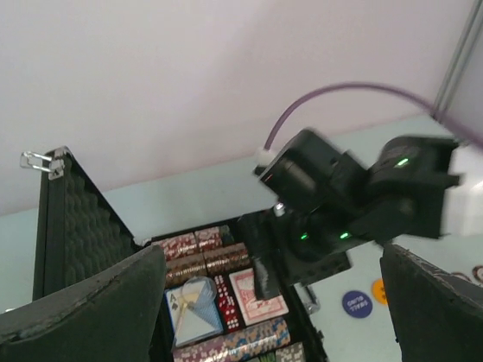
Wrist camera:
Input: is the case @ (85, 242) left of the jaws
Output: yes
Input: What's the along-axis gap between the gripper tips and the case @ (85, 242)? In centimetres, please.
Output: I'd say 15.7 centimetres.
